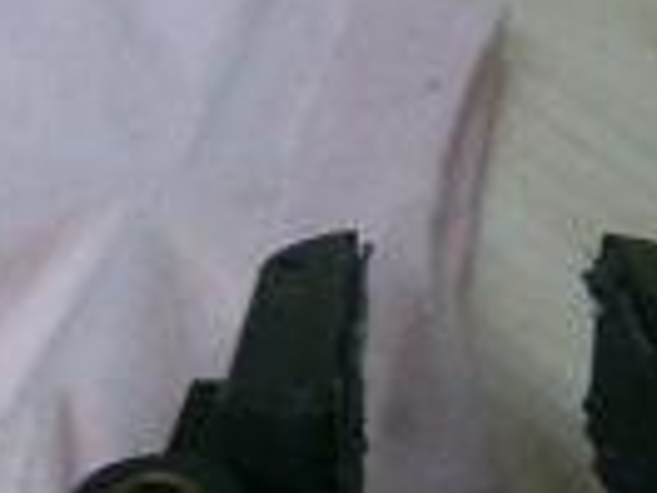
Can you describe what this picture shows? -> A blurry close-up of pale pink fabric with a banded edge lying on a light wood-grained surface, with two dark gripper fingers reaching in from the bottom and right.
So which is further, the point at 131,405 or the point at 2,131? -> The point at 2,131.
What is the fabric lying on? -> A pale, wood-grained surface.
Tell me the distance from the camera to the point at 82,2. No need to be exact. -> Roughly 0.14 meters.
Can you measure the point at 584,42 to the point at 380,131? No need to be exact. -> Roughly 0.04 meters.
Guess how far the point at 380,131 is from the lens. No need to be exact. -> Roughly 0.12 meters.
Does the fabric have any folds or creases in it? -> Yes, it does.
